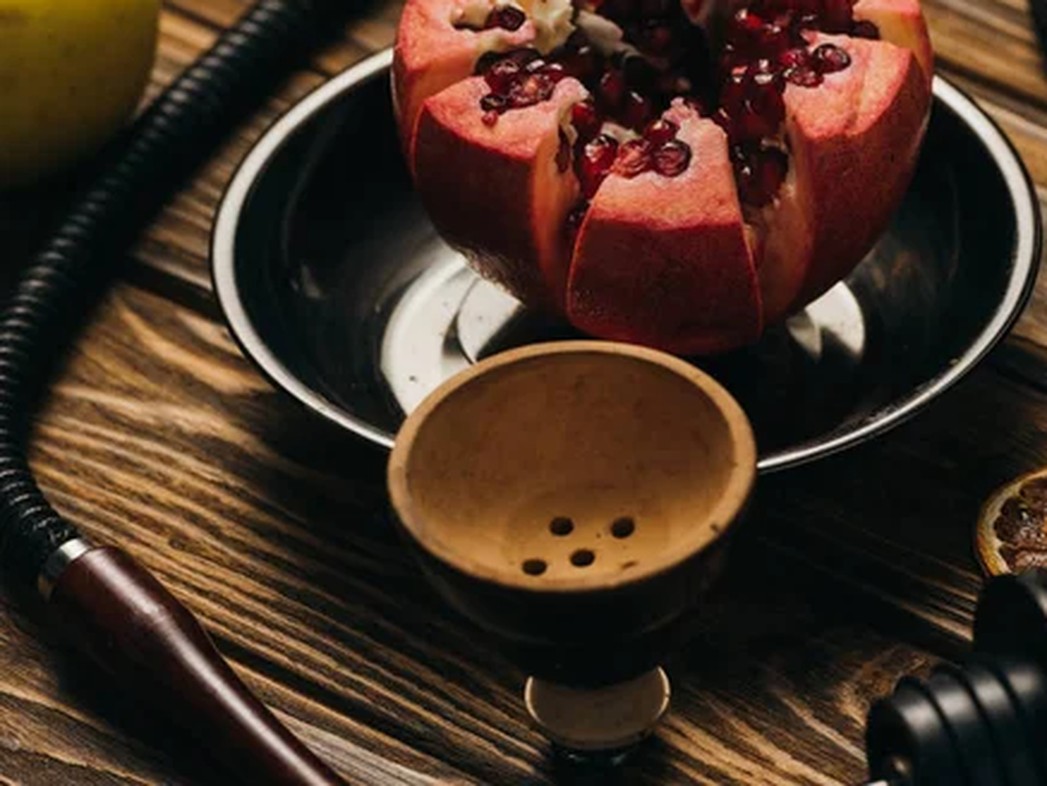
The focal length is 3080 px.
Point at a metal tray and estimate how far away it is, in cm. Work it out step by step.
Pixel: (434, 317)
Opposite edges: (212, 267), (1024, 303)
Size in the image = sqrt((1024 - 212)^2 + (303 - 267)^2) = 813 px
Physical size ≈ 17.8 cm
Depth = focal length * physical size / size in the image = 3080 * 17.8 / 813 = 67.4 cm
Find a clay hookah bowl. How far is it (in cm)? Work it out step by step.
Pixel: (576, 518)
Opposite edges: (557, 346), (609, 758)
Size in the image = sqrt((609 - 557)^2 + (758 - 346)^2) = 415 px
Physical size ≈ 7.6 cm
Depth = focal length * physical size / size in the image = 3080 * 7.6 / 415 = 56.4 cm
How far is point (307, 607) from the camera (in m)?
0.629
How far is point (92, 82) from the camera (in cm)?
71.3
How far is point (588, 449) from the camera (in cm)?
57.6
